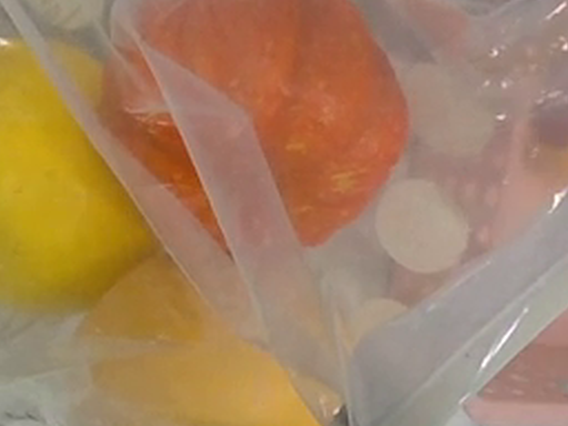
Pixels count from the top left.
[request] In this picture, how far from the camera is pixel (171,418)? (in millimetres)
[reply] About 234 millimetres from the camera.
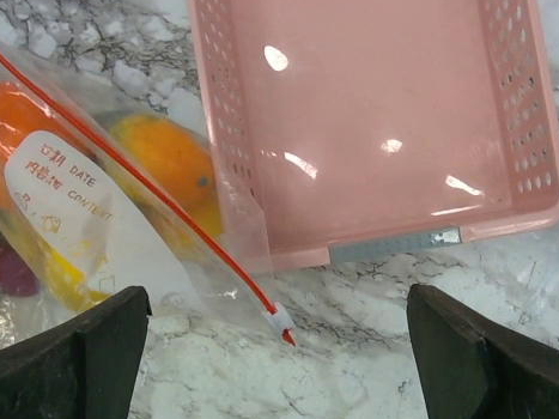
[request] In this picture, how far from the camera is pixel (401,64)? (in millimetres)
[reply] About 369 millimetres from the camera.
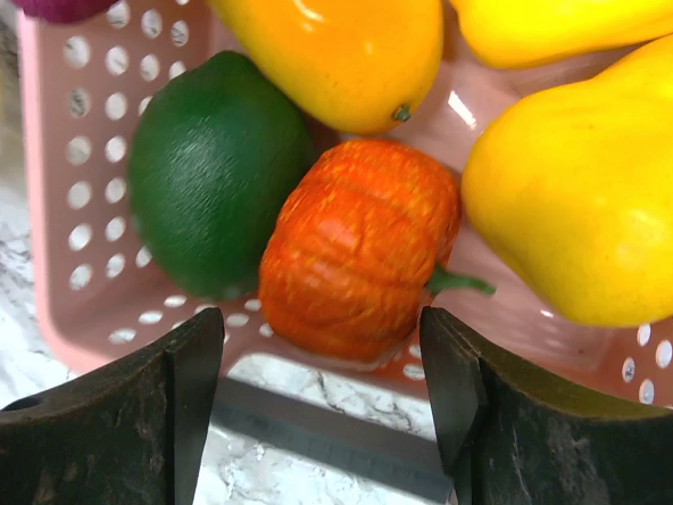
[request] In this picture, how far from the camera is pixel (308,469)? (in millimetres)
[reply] About 238 millimetres from the camera.
